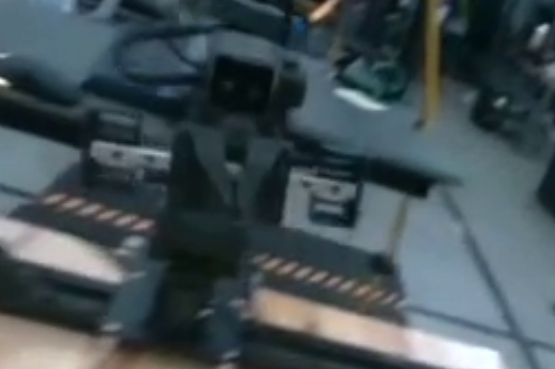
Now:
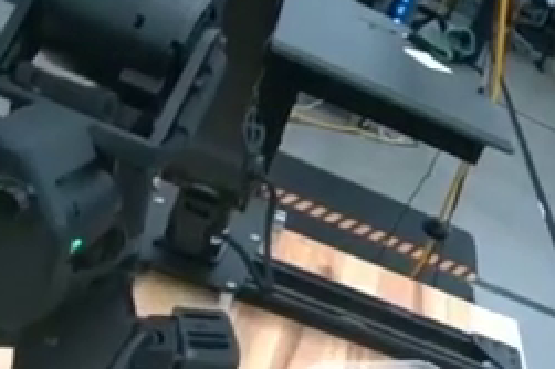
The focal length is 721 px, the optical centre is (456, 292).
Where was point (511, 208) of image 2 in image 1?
[430, 231]
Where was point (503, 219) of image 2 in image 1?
[425, 243]
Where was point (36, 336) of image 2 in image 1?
moved
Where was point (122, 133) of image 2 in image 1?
moved
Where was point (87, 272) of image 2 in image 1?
moved
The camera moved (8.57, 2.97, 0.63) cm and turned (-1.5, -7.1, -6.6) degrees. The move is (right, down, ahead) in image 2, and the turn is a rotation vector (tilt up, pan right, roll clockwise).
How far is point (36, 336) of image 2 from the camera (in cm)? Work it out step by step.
In image 1: it moved, so can't triangulate
Estimated depth ~ 31.9 cm
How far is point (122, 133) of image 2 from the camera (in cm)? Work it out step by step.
In image 1: it moved, so can't triangulate
Estimated depth ~ 30.4 cm
